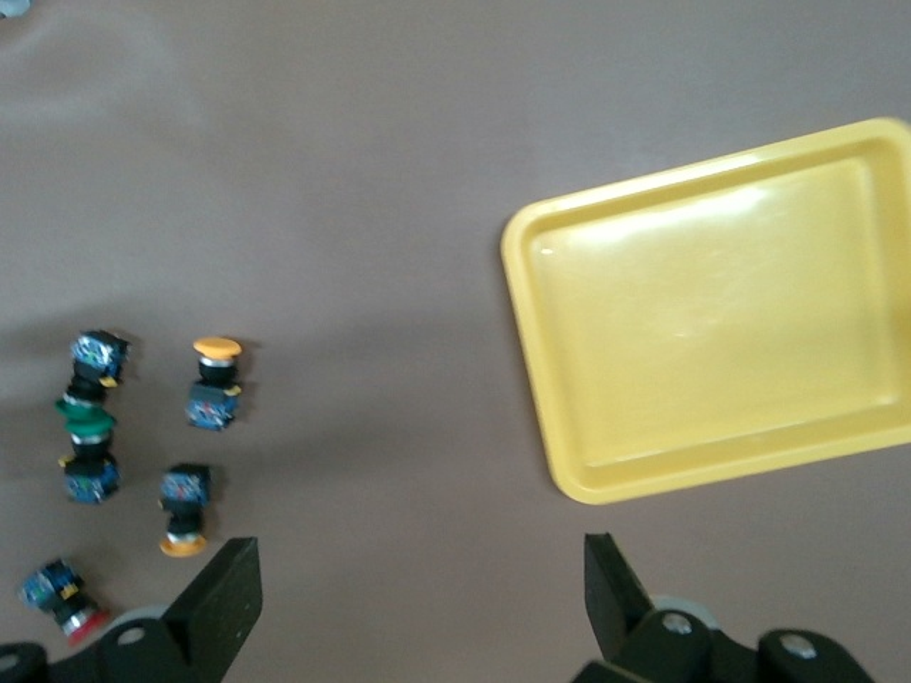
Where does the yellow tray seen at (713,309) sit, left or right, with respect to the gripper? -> right
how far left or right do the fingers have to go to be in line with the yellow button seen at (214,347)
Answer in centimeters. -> left 20.0
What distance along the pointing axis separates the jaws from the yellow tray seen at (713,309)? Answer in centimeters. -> 31.8
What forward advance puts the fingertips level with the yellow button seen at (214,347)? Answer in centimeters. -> 32.2
